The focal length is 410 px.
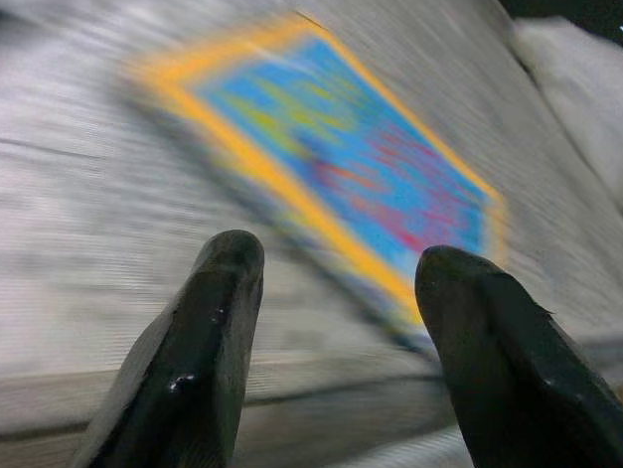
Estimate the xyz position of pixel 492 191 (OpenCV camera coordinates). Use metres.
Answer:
(0.126, -0.030, 0.276)

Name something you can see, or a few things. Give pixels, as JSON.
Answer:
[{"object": "book", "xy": [363, 174]}]

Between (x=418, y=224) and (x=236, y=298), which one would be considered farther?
(x=418, y=224)

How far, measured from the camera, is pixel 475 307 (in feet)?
0.24

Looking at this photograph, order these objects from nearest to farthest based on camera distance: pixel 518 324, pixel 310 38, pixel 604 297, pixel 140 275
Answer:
1. pixel 518 324
2. pixel 140 275
3. pixel 310 38
4. pixel 604 297

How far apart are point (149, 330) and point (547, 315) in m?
0.07

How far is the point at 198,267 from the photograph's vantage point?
8.3 centimetres

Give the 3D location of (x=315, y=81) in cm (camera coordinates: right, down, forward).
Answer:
(0.2, -7.6, 19.8)

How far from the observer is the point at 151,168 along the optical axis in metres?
0.13

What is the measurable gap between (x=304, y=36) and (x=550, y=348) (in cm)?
20.8

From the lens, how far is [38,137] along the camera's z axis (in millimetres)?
112

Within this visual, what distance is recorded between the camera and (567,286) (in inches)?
10.70

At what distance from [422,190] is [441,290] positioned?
0.13m

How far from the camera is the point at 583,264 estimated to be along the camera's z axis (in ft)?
1.03

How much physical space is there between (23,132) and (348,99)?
0.479 feet

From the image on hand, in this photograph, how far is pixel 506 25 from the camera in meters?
0.80

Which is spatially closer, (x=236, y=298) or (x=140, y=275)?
(x=236, y=298)

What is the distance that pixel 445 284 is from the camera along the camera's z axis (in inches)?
3.45
